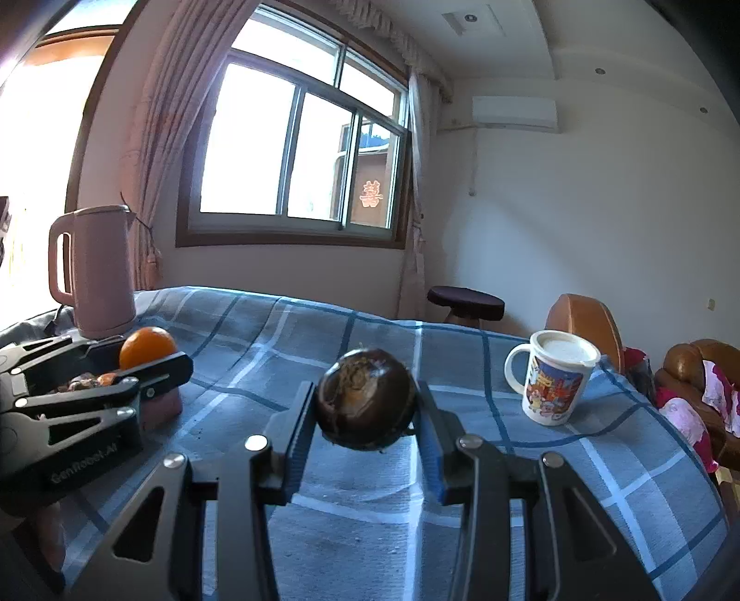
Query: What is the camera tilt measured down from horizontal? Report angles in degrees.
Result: Approximately 14 degrees.
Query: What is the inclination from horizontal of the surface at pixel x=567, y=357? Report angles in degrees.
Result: Approximately 7 degrees.
